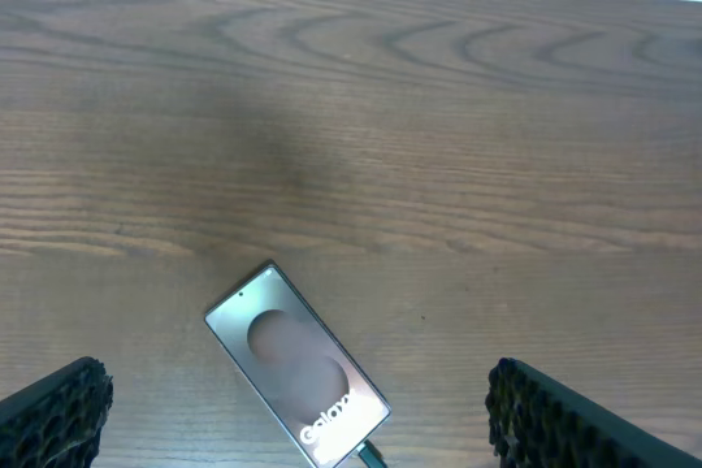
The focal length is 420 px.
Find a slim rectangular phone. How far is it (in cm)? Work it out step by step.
Location: (329, 407)
Opposite edges: (234, 290), (358, 444)
Apparent size = sqrt((358 - 234)**2 + (444 - 290)**2) = 198 px
True size ~ 16.2 cm
Distance from the camera = focal length * true size / apparent size = 420 * 16.2 / 198 = 34.4 cm
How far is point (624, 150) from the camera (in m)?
0.478
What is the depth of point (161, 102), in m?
0.421
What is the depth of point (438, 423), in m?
0.362
